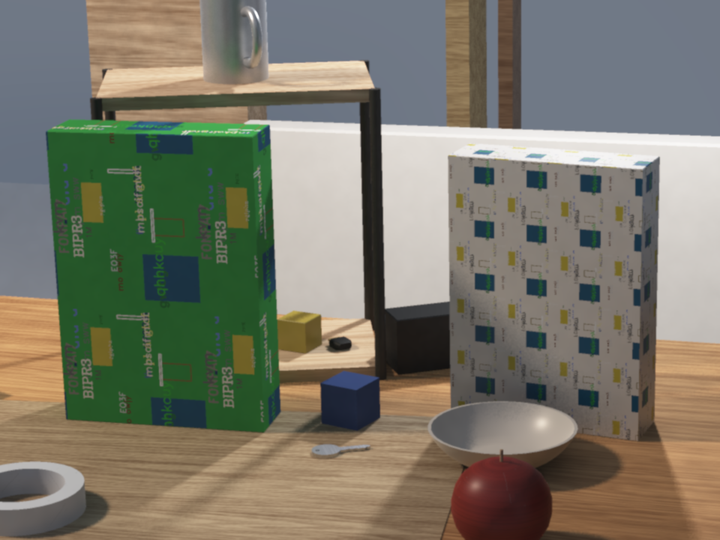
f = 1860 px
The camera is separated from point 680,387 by 1.89 metres.
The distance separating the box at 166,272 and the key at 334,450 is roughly 0.23 metres.
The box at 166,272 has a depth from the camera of 1.77 metres.
